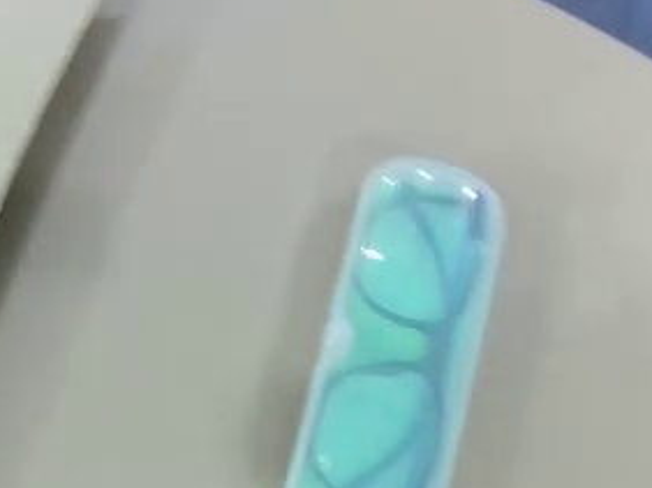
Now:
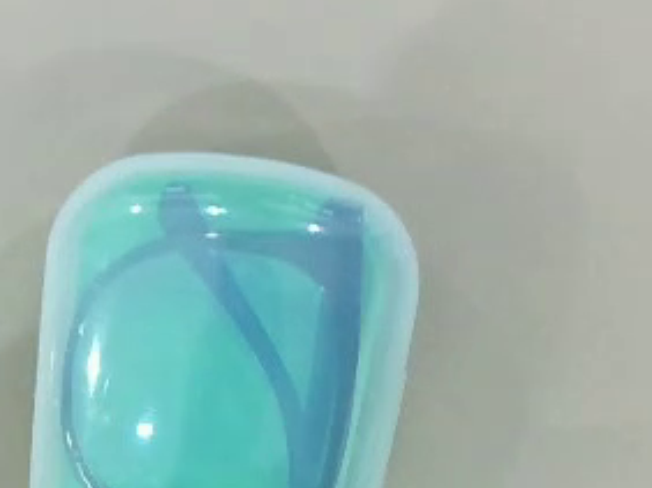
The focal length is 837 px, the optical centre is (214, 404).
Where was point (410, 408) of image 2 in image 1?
[492, 308]
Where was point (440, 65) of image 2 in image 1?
[506, 167]
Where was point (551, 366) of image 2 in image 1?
[554, 302]
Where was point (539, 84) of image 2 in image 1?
[546, 180]
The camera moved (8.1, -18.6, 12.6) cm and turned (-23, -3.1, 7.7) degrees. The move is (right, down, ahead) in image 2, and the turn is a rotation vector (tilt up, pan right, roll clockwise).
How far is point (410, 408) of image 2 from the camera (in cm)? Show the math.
Same point in image 1: (492, 308)
Lens distortion: too large to triangulate
Estimated depth ~ 16.3 cm
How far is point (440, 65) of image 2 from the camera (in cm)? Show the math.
Same point in image 1: (506, 167)
Lens distortion: too large to triangulate
Estimated depth ~ 14.4 cm
